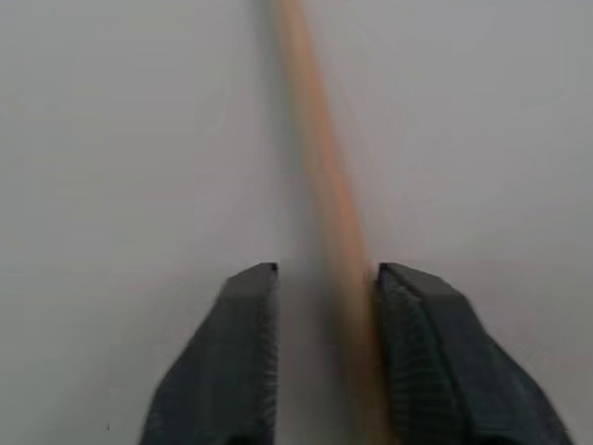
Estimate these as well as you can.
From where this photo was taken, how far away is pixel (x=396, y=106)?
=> Approx. 0.119 m
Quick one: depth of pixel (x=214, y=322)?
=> Approx. 0.073 m
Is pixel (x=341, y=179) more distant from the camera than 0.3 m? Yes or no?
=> No
